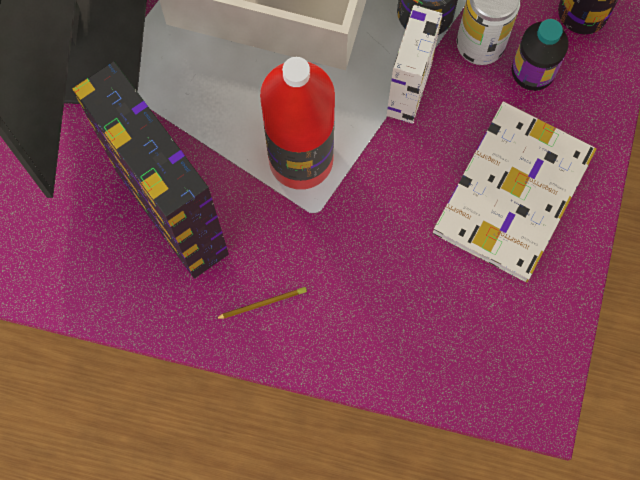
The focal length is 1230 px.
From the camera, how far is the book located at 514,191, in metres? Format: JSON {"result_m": 1.63}
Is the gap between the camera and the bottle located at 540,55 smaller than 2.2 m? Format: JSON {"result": true}
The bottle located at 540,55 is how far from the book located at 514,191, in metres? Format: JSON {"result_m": 0.18}
